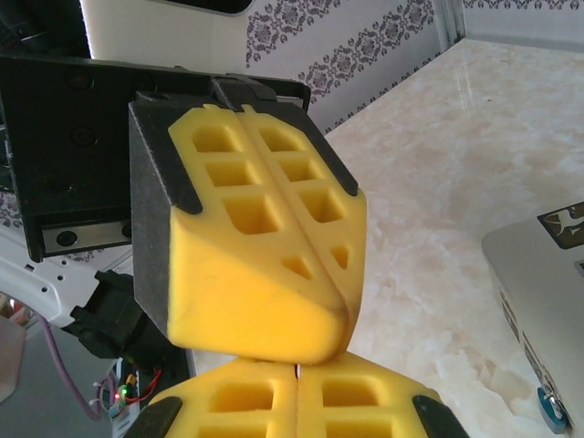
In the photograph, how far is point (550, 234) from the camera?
275 millimetres

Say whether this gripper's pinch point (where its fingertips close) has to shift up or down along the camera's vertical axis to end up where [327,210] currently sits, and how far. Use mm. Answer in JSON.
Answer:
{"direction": "up", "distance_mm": 39}

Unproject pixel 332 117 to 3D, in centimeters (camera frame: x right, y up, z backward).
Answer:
(8.7, 22.7, -77.0)

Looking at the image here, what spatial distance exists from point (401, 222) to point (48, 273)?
414 millimetres

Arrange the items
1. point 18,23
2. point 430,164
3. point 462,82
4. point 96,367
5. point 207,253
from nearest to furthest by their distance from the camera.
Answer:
point 207,253 < point 18,23 < point 430,164 < point 96,367 < point 462,82

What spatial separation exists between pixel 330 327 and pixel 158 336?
1.494 ft

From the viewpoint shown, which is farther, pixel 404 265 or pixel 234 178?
pixel 404 265

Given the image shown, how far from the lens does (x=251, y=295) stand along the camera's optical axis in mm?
69

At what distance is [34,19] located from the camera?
5.32 inches

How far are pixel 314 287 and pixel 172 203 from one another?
3.2 centimetres

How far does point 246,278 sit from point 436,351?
12.90 inches

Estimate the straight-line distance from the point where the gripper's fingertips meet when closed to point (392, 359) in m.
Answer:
0.296

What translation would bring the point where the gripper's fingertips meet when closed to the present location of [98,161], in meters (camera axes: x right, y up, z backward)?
(-0.058, 0.054, -0.013)

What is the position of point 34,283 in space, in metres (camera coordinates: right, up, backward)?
(-0.268, -0.063, -0.369)

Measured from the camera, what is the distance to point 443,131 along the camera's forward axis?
1.794 feet

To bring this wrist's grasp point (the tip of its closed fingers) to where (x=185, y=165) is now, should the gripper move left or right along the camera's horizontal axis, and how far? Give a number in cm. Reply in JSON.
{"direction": "left", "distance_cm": 2.3}

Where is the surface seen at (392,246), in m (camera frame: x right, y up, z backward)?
(0.125, -0.030, -0.447)

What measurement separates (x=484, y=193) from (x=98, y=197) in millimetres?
438

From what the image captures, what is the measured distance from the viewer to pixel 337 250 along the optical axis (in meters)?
0.080

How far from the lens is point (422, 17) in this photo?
736 mm

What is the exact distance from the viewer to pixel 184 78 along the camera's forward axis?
4.21 inches

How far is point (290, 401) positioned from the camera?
0.063 meters

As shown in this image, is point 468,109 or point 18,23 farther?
point 468,109

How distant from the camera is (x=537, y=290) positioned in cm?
25.2

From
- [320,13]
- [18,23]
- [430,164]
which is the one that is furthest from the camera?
[320,13]

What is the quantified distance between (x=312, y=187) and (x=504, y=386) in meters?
0.305
